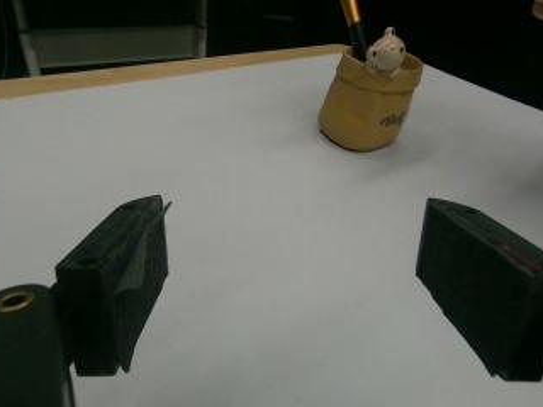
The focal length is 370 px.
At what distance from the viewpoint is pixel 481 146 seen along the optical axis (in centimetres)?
40.6

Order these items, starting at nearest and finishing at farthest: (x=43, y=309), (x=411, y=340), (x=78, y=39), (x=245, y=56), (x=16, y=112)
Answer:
(x=43, y=309), (x=411, y=340), (x=16, y=112), (x=245, y=56), (x=78, y=39)

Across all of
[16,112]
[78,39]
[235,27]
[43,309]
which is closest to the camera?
[43,309]

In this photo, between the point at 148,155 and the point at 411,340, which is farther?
the point at 148,155

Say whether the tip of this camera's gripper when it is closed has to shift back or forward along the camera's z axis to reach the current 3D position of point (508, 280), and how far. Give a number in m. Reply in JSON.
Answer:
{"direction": "back", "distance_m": 0.042}

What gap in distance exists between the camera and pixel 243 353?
0.180 metres

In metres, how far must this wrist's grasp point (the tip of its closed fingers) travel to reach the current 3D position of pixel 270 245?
0.130

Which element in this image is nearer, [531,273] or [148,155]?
[531,273]

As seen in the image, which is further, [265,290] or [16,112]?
[16,112]

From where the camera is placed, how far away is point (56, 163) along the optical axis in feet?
0.899

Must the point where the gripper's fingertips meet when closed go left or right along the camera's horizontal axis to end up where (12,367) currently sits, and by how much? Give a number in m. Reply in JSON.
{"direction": "left", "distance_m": 0.040}

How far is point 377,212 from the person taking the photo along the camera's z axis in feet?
0.941

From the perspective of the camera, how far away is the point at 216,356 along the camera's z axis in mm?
177

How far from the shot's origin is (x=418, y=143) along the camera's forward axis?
392mm

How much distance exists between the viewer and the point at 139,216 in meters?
0.083

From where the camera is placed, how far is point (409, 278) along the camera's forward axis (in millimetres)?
237

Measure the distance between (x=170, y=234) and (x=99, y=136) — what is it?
5.44 inches

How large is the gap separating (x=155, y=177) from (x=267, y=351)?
0.526 ft

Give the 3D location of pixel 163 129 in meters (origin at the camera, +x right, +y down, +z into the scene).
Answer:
(-0.100, -0.068, 0.337)

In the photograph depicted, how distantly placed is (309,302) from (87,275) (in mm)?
163

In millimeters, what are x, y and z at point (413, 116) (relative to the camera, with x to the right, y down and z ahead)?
(169, -105, 447)

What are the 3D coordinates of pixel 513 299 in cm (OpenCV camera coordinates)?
(4.5, 1.8, 7.0)

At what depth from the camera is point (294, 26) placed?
69.04 inches

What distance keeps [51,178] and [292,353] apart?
207mm

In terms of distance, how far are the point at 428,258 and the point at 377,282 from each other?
140mm

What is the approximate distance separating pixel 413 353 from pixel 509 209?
0.627ft

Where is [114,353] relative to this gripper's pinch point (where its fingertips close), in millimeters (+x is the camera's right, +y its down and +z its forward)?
(-35, 21, -45)
